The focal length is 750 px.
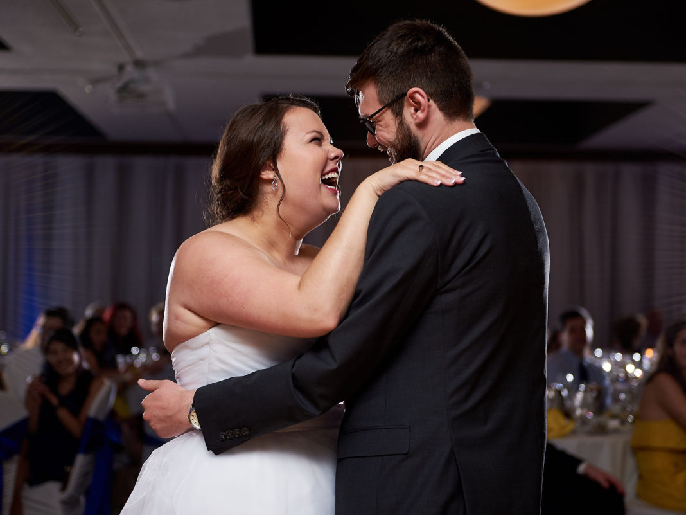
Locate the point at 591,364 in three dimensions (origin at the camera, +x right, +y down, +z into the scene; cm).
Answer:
(193, 83, 577)

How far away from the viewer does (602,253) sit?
35.1ft

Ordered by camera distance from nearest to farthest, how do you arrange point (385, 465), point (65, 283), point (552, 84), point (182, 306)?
point (385, 465), point (182, 306), point (552, 84), point (65, 283)

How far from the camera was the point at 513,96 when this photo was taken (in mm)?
7638

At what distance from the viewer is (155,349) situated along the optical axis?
660 centimetres

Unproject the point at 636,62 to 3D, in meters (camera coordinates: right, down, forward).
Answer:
(2.53, -1.69, 6.43)

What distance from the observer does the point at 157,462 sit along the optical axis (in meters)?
1.81

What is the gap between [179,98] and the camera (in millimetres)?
7737

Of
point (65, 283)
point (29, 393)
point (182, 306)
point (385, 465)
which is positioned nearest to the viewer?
point (385, 465)

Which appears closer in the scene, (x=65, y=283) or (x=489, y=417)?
(x=489, y=417)

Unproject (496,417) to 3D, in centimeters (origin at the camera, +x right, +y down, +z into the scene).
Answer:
(30, 31, 147)

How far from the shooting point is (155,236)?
33.8 feet

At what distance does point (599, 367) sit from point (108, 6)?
4509 millimetres

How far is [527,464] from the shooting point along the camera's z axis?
1505 millimetres

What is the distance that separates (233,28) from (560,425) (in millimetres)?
3709

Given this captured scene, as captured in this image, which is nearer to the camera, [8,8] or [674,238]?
[8,8]

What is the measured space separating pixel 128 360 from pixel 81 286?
4.27 m

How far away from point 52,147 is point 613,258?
7957mm

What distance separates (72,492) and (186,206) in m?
6.57

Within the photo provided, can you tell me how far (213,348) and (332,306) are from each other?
0.41m

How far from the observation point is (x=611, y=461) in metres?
4.31

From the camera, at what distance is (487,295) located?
1459 millimetres

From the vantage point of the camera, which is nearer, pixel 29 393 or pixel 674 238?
pixel 29 393
